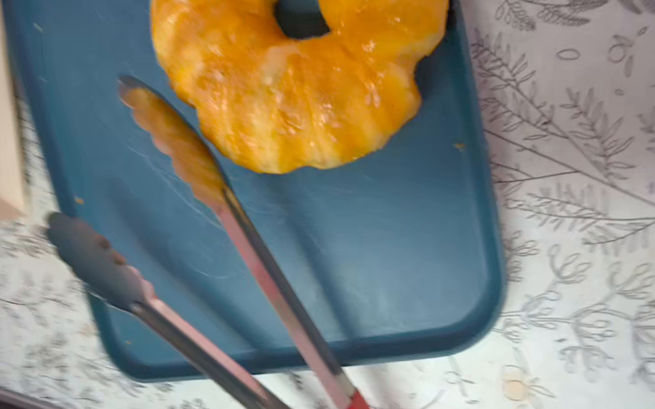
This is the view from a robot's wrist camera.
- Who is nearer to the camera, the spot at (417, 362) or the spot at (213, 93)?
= spot at (213, 93)
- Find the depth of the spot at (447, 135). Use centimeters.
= 21.0
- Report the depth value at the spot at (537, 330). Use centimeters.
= 20.6
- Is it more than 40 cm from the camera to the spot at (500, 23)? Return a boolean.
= False
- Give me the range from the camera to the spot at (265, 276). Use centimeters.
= 20.6
